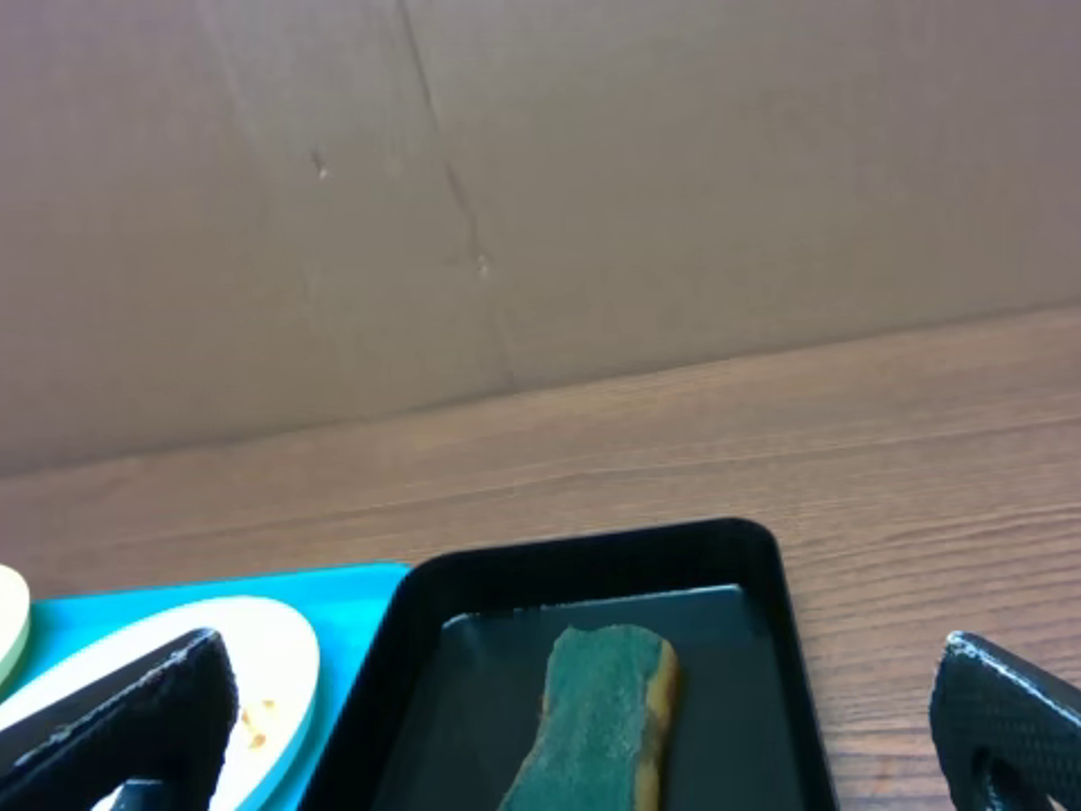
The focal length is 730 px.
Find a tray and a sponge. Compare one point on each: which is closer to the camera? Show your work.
Tray: pixel (438, 722), depth ≈ 32.9 cm
Sponge: pixel (593, 762), depth ≈ 26.1 cm
Compare the depths: 26.1 < 32.9
Closer to the camera: sponge
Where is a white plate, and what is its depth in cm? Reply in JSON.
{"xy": [266, 634], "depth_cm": 38.4}
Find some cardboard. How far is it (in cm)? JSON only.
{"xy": [253, 217], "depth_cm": 60.5}
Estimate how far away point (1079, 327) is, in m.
0.534
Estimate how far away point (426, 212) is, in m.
0.591
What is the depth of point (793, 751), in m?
0.274
